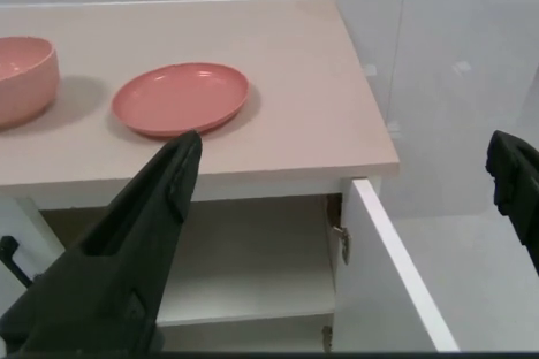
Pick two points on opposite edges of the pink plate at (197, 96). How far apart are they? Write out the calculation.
Real size ~ 16.3 cm
Opposite edges: (112, 109), (247, 89)
Size in pixels = sqrt((247 - 112)**2 + (109 - 89)**2) = 136 px
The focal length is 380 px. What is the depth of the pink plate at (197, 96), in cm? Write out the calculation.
Distance = focal length * real size / size in pixels = 380 * 16.3 / 136 = 45.5 cm
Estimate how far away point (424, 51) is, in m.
0.96
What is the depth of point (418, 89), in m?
1.04
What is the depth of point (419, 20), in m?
0.90
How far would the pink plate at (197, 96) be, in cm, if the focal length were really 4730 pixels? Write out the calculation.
Distance = focal length * real size / size in pixels = 4730 * 16.3 / 136 = 566.9 cm
